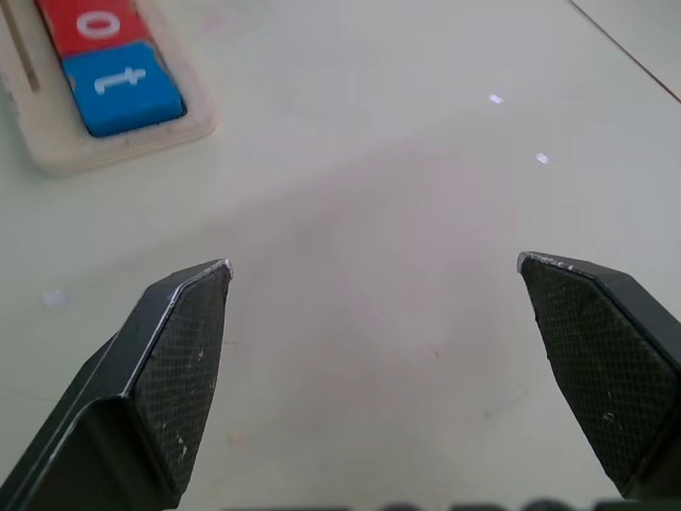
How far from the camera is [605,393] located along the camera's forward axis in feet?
0.227

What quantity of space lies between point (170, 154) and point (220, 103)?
0.107 ft

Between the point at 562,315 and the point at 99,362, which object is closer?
the point at 99,362

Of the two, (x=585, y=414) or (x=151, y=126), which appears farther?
(x=151, y=126)

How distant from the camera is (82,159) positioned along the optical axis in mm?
141

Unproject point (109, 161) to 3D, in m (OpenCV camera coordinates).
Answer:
(-0.078, -0.032, 0.144)

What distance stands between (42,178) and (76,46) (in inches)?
2.17

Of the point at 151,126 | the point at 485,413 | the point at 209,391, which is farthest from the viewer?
the point at 151,126

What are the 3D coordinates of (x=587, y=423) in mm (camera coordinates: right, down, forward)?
(45, 30, 75)

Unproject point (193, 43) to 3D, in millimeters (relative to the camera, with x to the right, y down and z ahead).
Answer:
(-61, -91, 179)

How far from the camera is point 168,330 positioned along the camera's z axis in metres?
0.067

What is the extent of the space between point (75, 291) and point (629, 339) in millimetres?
136

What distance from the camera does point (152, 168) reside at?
14.6cm

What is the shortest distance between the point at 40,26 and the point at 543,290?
0.657 feet

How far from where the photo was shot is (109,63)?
0.504ft

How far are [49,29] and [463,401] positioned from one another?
202mm

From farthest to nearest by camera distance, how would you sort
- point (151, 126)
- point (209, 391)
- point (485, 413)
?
point (151, 126) → point (485, 413) → point (209, 391)

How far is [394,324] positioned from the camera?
0.440 ft

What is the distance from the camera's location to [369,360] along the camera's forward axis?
0.127 meters

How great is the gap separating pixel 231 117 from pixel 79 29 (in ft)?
0.215

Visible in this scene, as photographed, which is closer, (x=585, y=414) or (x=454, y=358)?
(x=585, y=414)

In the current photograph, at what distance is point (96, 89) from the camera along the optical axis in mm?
147

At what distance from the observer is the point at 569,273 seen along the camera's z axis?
0.263ft
